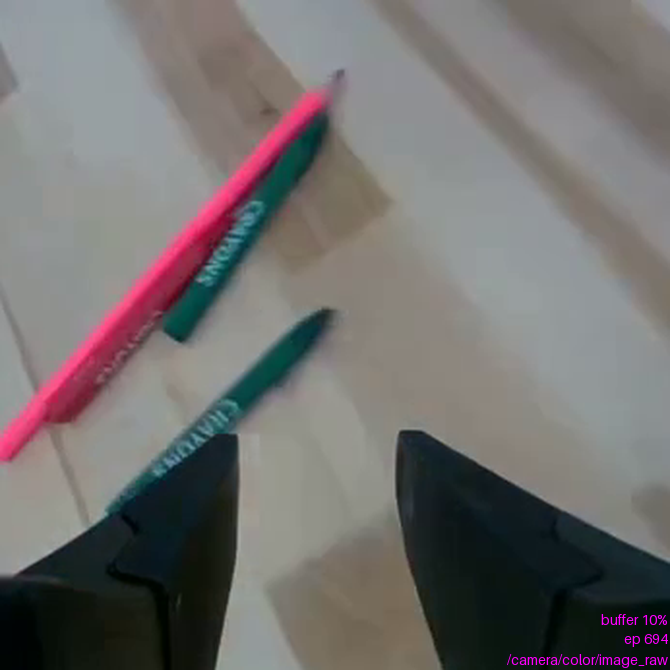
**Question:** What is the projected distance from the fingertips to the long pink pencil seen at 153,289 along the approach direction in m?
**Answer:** Looks like 0.103 metres.

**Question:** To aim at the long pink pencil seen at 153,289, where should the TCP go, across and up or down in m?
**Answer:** Correction is 0.046 metres to the left and 0.006 metres up.

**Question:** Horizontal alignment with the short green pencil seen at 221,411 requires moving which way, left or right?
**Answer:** I'd say left.

